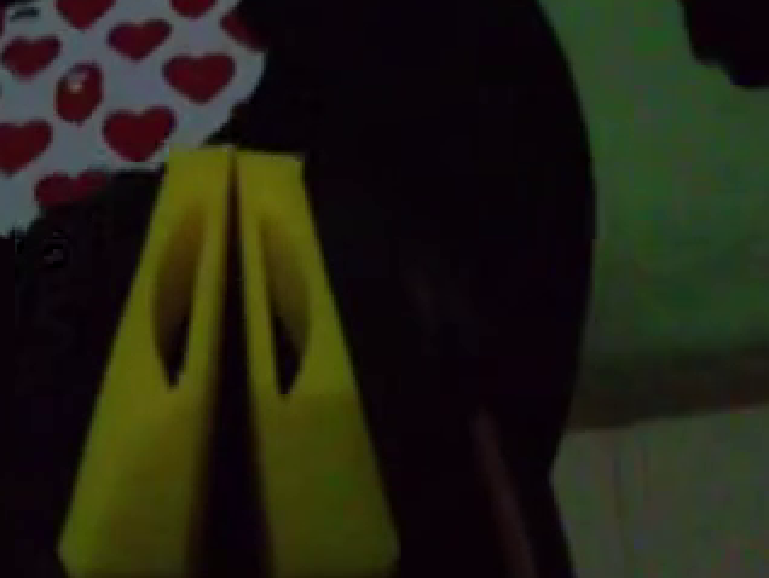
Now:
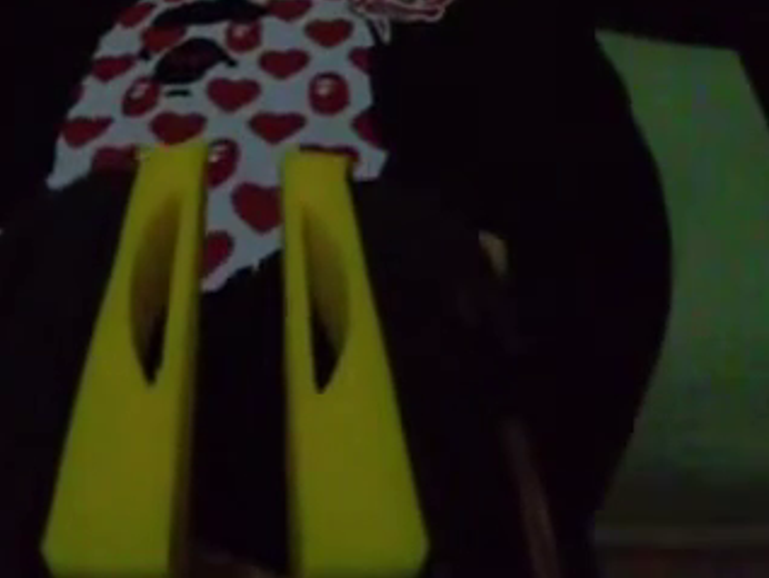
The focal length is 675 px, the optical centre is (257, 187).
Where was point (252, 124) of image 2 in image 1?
[112, 40]
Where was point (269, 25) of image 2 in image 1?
out of view
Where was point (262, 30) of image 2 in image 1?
out of view
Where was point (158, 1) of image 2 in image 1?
out of view
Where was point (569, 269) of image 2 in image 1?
[474, 165]
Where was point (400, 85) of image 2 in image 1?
out of view
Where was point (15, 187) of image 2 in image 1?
out of view
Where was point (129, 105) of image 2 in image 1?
out of view
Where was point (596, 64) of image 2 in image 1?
out of view
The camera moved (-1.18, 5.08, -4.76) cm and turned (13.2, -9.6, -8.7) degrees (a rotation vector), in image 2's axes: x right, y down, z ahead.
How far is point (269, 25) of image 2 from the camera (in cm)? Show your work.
Same point in image 1: out of view, so can't triangulate
Estimated depth ≈ 67.0 cm
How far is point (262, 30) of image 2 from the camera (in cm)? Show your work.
Same point in image 1: out of view, so can't triangulate
Estimated depth ≈ 66.6 cm
